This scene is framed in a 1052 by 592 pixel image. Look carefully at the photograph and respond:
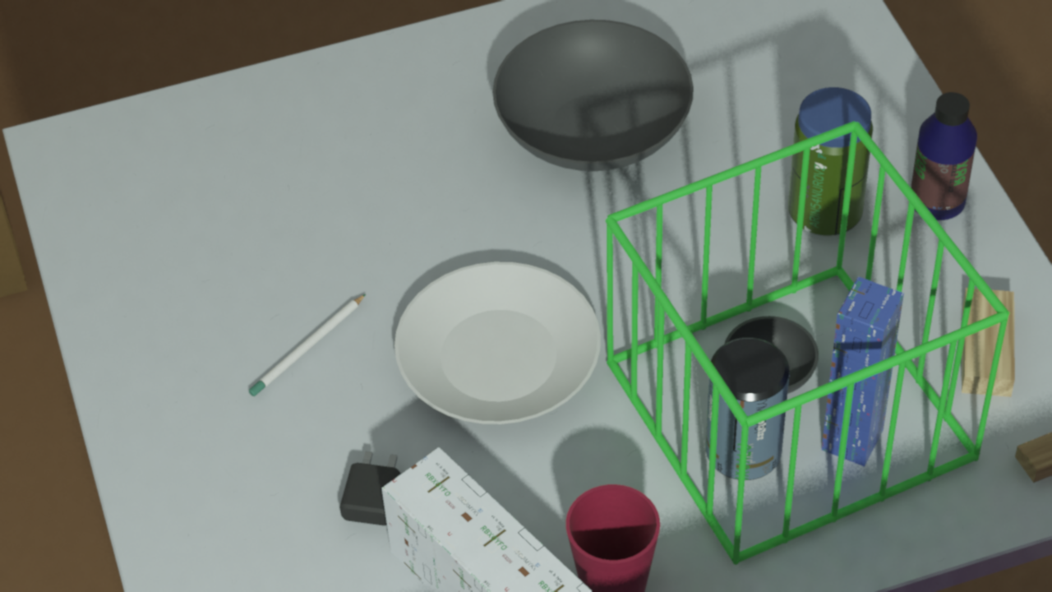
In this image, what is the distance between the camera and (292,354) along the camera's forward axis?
81.08 inches

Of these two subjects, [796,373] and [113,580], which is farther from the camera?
[113,580]

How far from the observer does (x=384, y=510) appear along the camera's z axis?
6.337 ft

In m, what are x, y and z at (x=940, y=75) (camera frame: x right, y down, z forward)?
(0.622, -0.331, 3.434)

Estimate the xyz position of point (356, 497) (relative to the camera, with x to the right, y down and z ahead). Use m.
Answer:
(-0.144, 0.171, 1.939)

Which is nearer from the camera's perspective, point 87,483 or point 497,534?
point 497,534

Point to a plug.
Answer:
(367, 491)

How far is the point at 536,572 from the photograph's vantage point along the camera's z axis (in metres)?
1.801

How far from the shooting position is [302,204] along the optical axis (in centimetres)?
218.5

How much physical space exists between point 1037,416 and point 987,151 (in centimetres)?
138.8

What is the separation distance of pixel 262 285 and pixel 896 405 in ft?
2.029

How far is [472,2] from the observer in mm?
3567

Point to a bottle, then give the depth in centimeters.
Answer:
(945,157), 208.0 centimeters

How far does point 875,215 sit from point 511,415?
1.182 ft

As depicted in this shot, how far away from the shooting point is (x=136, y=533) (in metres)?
1.953

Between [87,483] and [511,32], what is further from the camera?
[87,483]

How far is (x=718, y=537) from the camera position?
1923 millimetres

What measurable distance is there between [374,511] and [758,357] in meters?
0.348

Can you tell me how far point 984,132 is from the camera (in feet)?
11.013
